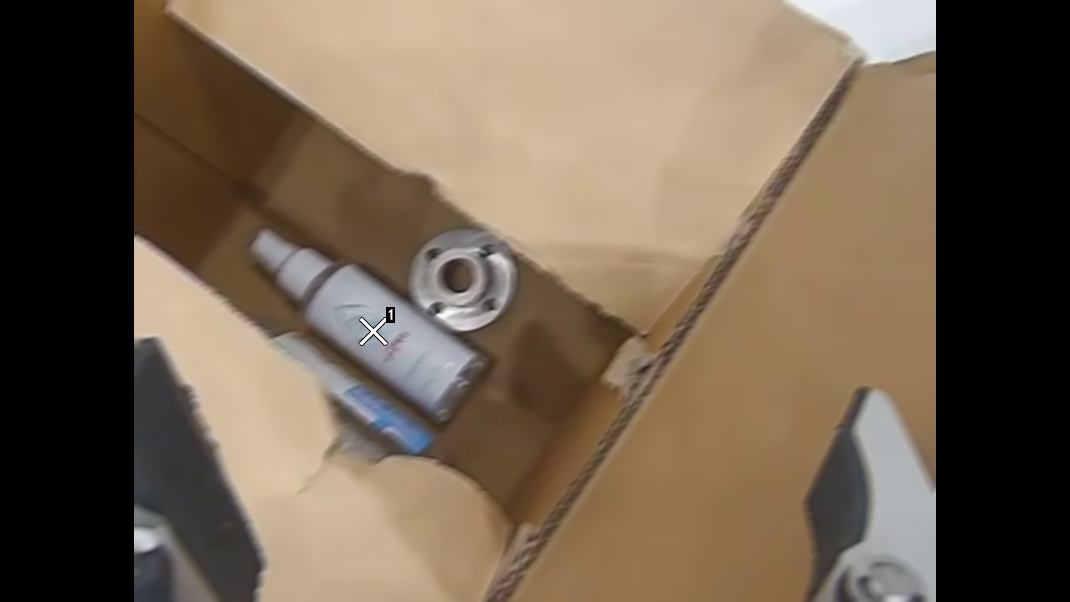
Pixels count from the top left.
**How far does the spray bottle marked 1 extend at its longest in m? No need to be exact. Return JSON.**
{"result_m": 0.13}

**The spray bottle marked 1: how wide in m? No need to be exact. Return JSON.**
{"result_m": 0.04}

